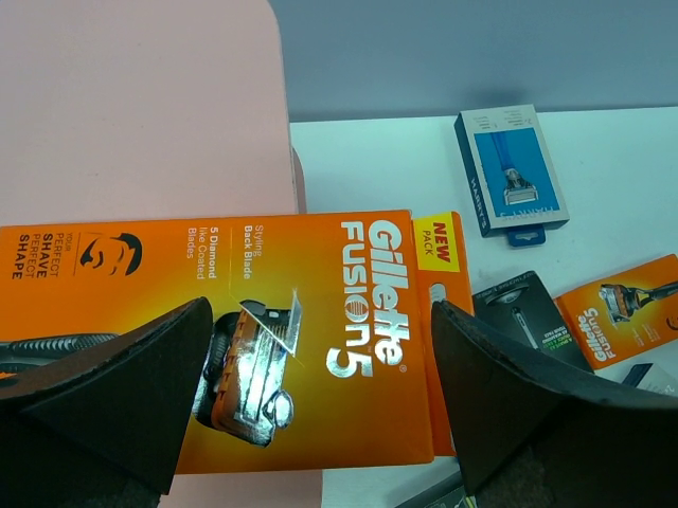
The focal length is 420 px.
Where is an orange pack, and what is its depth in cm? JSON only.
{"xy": [622, 314], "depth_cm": 52.5}
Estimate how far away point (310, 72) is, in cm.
54.9
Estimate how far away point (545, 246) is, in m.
0.581
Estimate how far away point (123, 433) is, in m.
0.087
